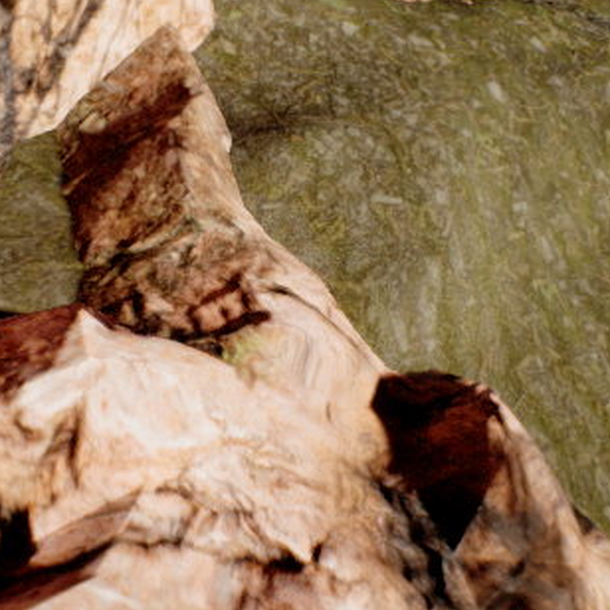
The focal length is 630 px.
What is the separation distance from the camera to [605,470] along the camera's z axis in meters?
20.4

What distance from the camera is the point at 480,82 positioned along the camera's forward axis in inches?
1070

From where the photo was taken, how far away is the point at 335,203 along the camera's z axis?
18906 millimetres

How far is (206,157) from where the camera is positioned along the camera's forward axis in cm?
1673

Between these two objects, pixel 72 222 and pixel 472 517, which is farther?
pixel 72 222

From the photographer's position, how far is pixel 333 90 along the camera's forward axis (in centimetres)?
2235

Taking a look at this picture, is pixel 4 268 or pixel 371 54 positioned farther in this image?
pixel 371 54

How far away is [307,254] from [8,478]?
10.8 m

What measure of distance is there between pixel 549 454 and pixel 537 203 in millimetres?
11010

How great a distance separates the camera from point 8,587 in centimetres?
739

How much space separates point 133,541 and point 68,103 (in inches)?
529

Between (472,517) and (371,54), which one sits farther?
(371,54)

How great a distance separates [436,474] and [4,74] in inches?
517

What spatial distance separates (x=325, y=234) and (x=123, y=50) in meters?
8.48

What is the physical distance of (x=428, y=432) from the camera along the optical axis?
50.9 feet

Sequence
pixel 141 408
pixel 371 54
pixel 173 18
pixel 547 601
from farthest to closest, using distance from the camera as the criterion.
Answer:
pixel 371 54 > pixel 173 18 > pixel 547 601 > pixel 141 408

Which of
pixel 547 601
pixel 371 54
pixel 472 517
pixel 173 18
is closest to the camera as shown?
pixel 547 601

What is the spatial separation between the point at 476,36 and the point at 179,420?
1037 inches

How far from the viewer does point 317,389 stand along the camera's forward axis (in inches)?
567

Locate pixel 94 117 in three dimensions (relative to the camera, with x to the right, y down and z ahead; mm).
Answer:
(-6174, -5503, 17728)

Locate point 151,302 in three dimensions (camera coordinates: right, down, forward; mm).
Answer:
(-3402, -124, 13806)

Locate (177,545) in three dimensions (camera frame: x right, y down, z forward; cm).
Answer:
(-187, 341, 940)

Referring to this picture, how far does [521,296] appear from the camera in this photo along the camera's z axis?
22.9 meters
